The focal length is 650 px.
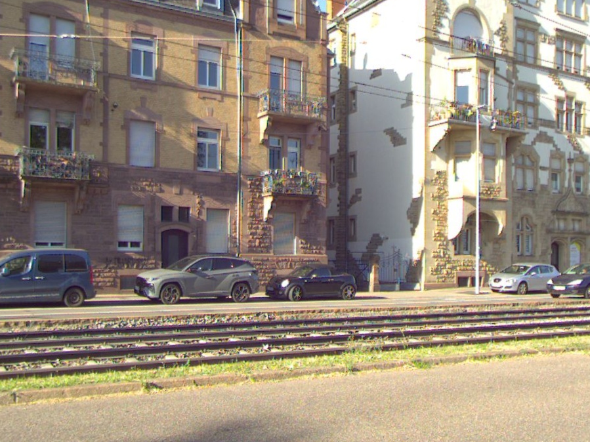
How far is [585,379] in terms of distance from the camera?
7412 mm

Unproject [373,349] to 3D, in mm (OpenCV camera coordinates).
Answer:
(1099, 1746, 9098)

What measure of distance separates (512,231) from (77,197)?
27.6 meters

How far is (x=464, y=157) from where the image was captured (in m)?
34.7

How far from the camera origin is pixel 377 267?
36.6 meters

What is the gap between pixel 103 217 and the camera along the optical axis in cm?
2562

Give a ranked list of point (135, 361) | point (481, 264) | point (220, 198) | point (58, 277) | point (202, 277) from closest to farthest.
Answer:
point (135, 361) < point (58, 277) < point (202, 277) < point (220, 198) < point (481, 264)

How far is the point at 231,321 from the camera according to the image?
14690mm

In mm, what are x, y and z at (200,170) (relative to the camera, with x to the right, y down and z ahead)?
(-4070, -2079, 27809)

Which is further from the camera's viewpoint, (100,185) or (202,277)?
(100,185)

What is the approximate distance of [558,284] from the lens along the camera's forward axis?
89.0ft

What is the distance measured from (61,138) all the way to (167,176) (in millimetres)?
6228

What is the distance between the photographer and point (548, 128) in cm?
3969

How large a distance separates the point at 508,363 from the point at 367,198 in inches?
1157

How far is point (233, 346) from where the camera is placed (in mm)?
10922

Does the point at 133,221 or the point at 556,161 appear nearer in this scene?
the point at 133,221

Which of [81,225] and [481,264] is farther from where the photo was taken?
[481,264]

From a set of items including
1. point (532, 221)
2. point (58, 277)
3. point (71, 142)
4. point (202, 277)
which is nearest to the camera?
point (58, 277)

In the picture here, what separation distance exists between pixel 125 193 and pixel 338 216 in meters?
16.4

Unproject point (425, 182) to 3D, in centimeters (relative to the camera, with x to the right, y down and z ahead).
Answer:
(681, -191, 3399)

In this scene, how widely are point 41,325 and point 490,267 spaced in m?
28.2

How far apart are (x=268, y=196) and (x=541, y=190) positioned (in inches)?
756

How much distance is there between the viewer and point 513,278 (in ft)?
102
